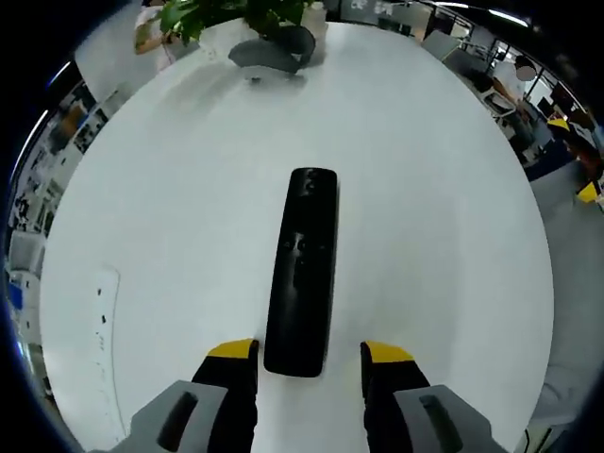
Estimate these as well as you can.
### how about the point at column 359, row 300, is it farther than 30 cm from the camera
no

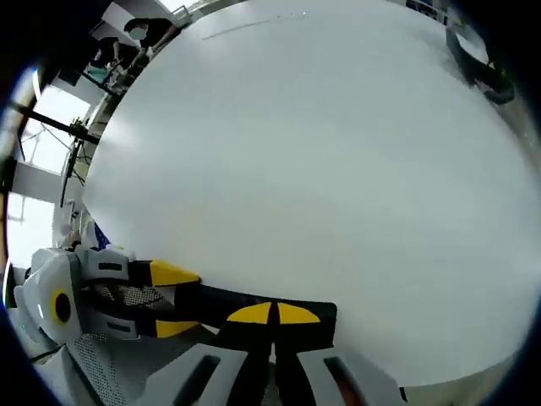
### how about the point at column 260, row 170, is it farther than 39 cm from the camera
no

